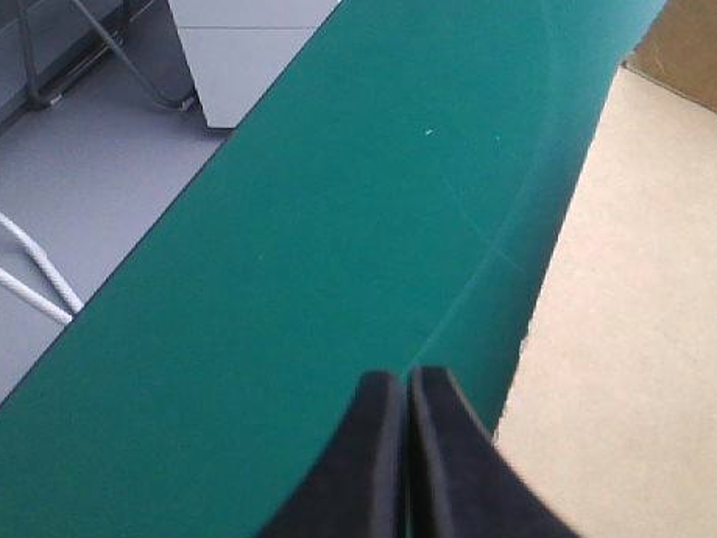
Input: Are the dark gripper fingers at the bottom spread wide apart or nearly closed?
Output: They are nearly closed, with only a narrow gap between them.
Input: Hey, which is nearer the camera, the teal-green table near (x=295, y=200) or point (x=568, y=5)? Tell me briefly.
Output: Should be the teal-green table near (x=295, y=200).
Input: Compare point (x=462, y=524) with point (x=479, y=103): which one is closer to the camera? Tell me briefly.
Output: Should be point (x=462, y=524).
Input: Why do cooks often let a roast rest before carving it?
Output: Resting helps the meat hold on to its juices, so less runs out when it's sliced.
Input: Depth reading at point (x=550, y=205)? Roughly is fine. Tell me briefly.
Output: Roughly 16 in from the viewpoint.
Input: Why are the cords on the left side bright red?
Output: The cords on the left are actually white, not red.
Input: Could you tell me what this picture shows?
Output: It shows a close view of a mostly bare green surface with a tan, board-like area on the right, dark gripper fingers at the bottom, and a grey floor with white cords and a pale boxy object on the left.
